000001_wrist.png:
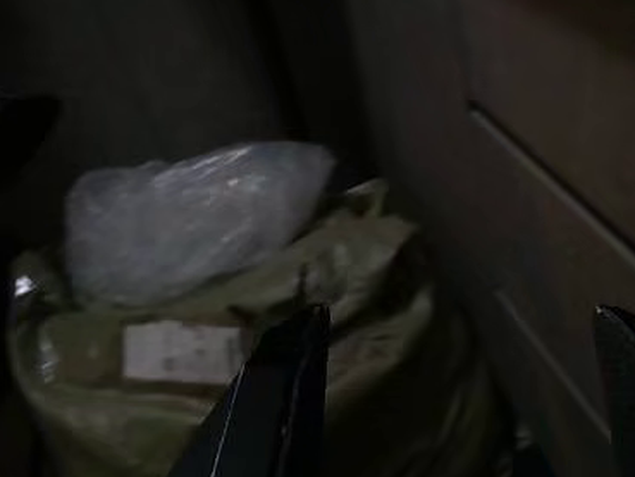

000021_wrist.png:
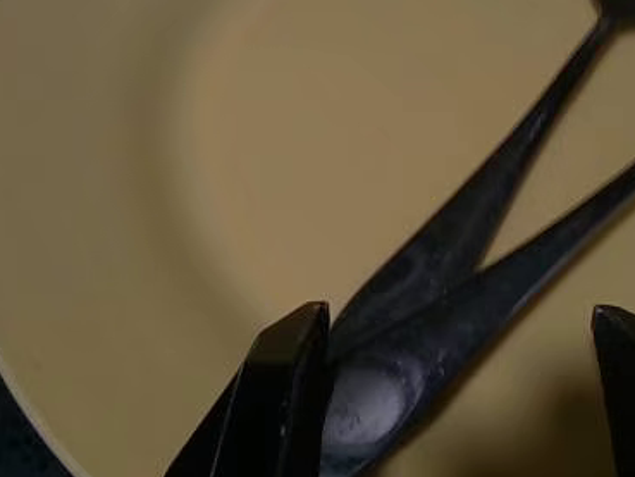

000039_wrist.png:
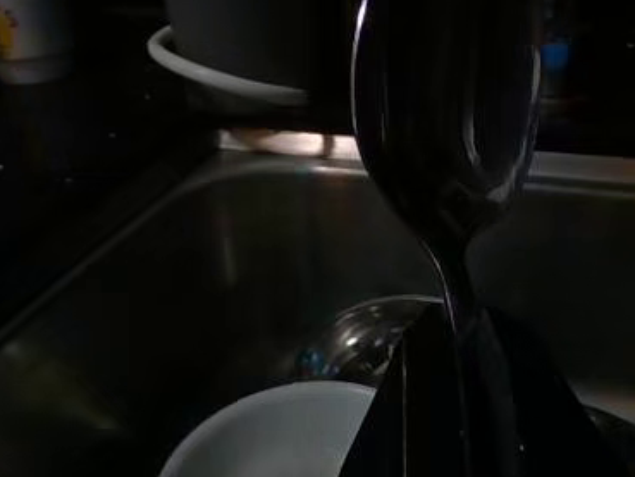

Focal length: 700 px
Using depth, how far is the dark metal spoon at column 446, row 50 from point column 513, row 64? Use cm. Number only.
1.6
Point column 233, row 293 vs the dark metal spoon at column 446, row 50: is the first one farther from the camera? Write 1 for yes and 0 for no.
1
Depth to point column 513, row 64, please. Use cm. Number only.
12.1
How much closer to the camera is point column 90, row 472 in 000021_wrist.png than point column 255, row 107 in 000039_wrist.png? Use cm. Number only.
42.0
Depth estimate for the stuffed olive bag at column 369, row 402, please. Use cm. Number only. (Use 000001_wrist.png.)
78.8
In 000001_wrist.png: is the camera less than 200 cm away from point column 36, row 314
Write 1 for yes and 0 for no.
1
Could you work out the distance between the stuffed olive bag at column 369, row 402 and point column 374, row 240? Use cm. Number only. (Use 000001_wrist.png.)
19.7
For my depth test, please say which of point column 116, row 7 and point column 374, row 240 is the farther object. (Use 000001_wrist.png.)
point column 116, row 7
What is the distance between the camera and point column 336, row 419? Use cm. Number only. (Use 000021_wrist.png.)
10.7
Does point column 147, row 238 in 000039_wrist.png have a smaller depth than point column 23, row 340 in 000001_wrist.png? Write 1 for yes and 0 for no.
1
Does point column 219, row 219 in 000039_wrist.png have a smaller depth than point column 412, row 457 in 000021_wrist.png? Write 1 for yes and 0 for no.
0
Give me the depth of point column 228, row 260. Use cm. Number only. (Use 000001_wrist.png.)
91.1
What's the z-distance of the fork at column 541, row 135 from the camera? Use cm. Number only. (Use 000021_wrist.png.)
14.2
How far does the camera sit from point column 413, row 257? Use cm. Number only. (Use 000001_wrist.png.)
88.5
